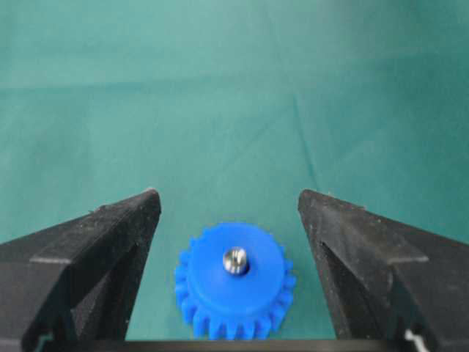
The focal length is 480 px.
camera depth of the shaft at pixel (x=234, y=260): 23.7 centimetres
the shaft at pixel (x=234, y=260) breadth: 1.2 centimetres
